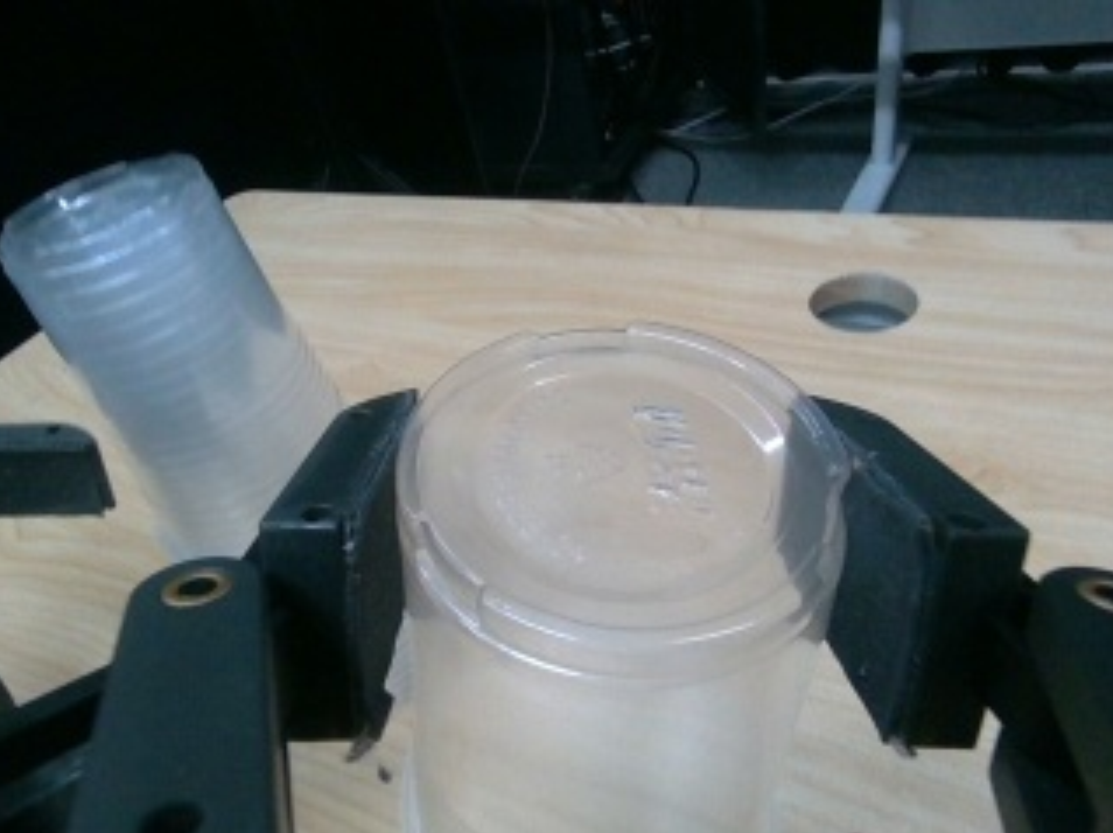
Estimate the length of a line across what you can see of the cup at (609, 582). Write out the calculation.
Physical size ≈ 4.3 cm
Endpoints: (407, 582), (834, 582)
Size in the image = 834 − 407 = 427 px
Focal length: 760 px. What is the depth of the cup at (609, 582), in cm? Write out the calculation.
Depth = focal length × physical size ÷ size in the image = 760 × 4.3 ÷ 427 = 7.7 cm
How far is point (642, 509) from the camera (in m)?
0.080
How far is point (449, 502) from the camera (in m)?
0.079
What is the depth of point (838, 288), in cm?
39.6
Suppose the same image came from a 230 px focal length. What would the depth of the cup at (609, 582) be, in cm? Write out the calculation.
Depth = focal length × physical size ÷ size in the image = 230 × 4.3 ÷ 427 = 2.3 cm
